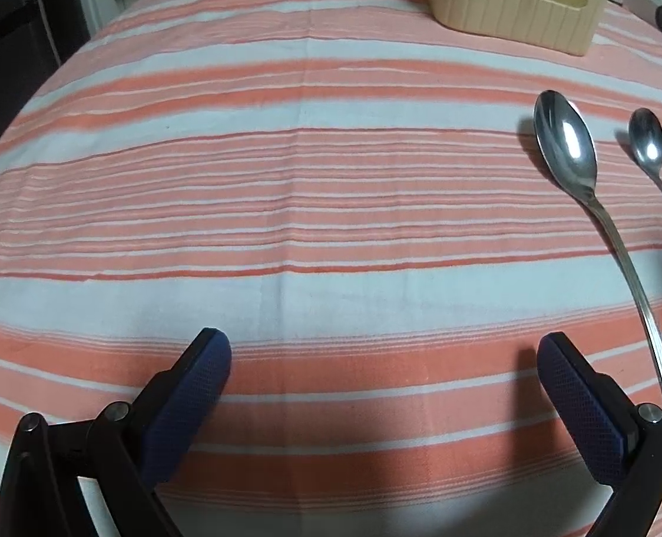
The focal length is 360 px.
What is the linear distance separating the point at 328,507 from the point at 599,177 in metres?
0.198

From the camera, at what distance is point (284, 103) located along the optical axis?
187 millimetres

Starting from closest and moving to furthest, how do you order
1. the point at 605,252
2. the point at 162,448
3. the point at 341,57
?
1. the point at 162,448
2. the point at 605,252
3. the point at 341,57

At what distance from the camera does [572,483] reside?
85 mm

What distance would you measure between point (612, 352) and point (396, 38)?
0.249 m

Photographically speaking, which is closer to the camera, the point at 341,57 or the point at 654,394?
the point at 654,394

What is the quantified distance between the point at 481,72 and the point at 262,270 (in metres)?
0.197

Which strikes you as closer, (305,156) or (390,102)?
(305,156)

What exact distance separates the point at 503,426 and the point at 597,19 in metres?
0.342

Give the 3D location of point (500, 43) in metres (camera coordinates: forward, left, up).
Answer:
(0.236, -0.136, 0.186)

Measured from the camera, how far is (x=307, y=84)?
19.6cm

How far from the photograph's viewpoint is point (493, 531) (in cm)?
8.1

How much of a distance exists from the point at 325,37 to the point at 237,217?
173 mm

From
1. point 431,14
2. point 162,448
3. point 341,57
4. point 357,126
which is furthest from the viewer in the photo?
point 431,14

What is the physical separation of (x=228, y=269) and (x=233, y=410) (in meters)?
0.052

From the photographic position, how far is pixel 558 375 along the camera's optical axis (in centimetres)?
8.8

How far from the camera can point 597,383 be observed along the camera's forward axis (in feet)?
0.232

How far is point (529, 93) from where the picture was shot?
194mm

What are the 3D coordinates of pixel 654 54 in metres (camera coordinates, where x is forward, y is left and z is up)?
(0.267, -0.412, 0.271)

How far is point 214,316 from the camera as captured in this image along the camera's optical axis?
0.124 meters

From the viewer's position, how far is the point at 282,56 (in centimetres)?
21.6

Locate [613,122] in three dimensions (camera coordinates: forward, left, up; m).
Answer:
(0.181, -0.194, 0.098)

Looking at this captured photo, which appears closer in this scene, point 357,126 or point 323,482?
point 323,482
